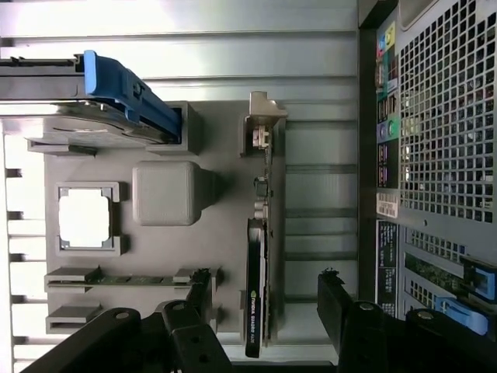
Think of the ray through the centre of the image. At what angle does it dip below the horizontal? 89°
